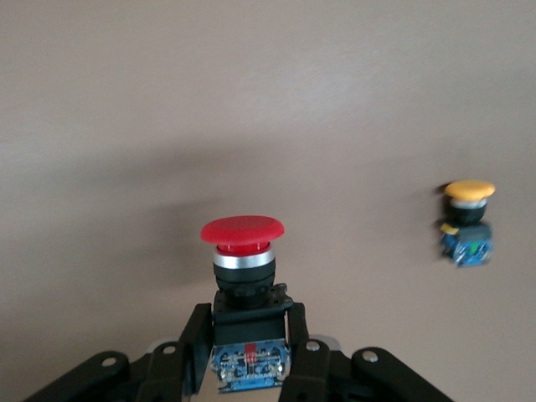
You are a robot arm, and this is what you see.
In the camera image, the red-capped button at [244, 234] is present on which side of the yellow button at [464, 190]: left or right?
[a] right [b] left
b
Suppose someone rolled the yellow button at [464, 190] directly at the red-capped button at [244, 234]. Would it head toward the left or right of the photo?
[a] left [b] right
a
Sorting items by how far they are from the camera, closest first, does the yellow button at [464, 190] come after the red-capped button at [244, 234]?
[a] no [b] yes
b
